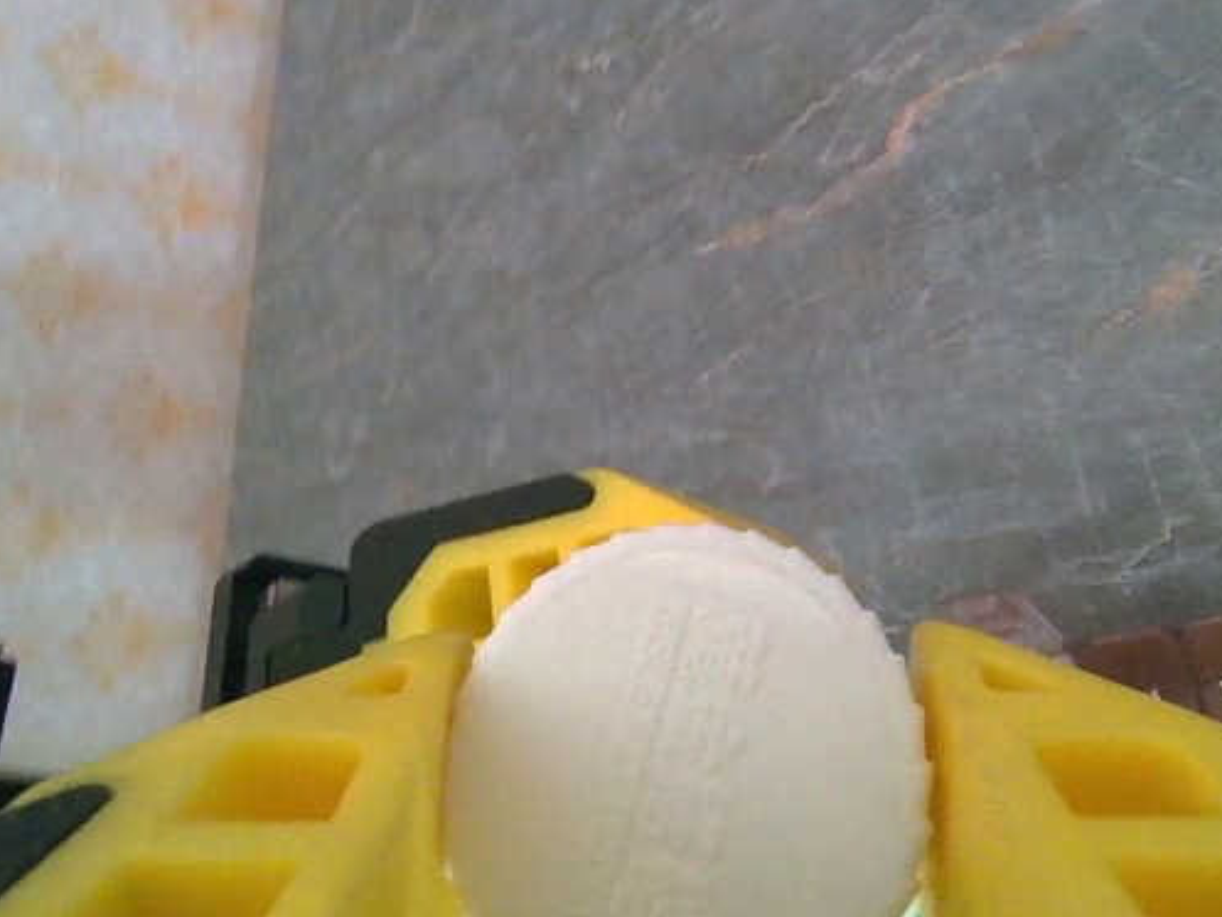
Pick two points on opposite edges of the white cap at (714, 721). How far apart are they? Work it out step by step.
Real size ≈ 3.7 cm
Edges: (456, 721), (918, 721)
Apparent size = 918 - 456 = 462 px
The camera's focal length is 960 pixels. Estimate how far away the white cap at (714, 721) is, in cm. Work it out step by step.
Distance from the camera = focal length × real size / apparent size = 960 × 3.7 / 462 = 7.7 cm
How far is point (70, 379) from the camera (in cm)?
58.5
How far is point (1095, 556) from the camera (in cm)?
30.4
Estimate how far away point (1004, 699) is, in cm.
7.6
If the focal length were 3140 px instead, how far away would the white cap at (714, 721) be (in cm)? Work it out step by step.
Distance from the camera = focal length × real size / apparent size = 3140 × 3.7 / 462 = 25.1 cm
